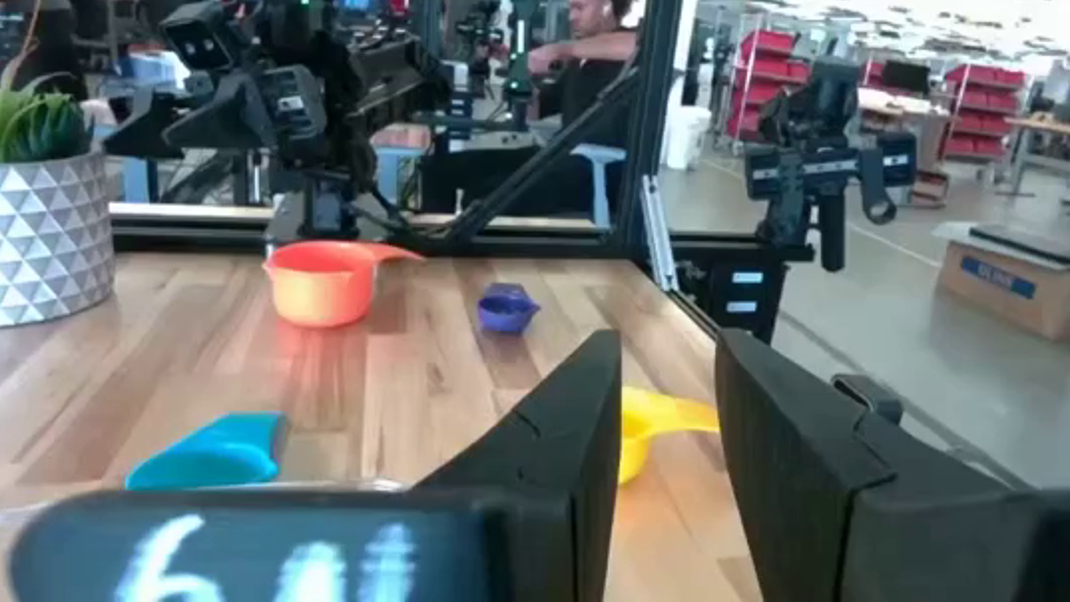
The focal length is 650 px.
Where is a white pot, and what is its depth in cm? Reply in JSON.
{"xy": [42, 220], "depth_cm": 48.0}
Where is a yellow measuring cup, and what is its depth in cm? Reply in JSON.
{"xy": [658, 413], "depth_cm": 41.5}
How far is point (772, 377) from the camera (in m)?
0.086
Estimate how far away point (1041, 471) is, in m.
2.105
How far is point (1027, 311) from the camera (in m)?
3.402
